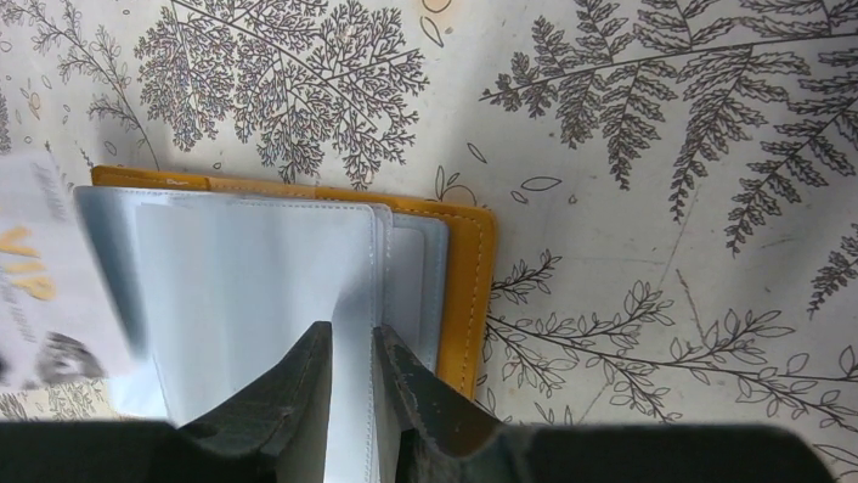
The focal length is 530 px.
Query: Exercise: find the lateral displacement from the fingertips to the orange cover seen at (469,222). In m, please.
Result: right: 0.031 meters
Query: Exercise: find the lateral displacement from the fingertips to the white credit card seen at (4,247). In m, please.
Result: left: 0.114 meters
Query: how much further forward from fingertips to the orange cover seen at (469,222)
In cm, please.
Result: 1.7 centimeters
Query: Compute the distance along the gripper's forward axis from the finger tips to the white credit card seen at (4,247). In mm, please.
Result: 34 millimeters
